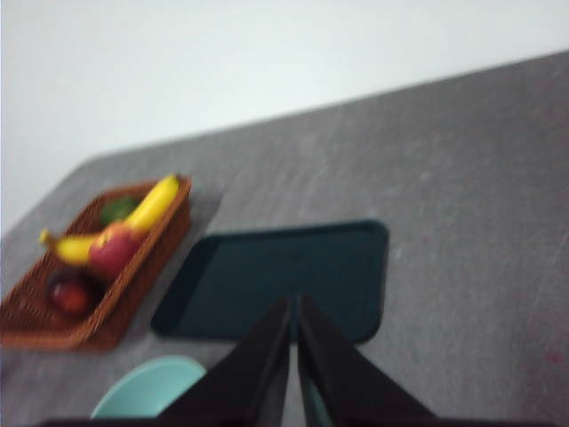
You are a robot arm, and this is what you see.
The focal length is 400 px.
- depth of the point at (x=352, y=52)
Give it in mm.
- 693 millimeters.
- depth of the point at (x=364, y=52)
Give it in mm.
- 689 millimeters.
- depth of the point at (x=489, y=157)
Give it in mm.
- 495 millimeters.
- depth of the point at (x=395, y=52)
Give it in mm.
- 677 millimeters.
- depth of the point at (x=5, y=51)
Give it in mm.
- 866 millimeters.
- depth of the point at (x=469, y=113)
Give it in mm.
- 582 millimeters.
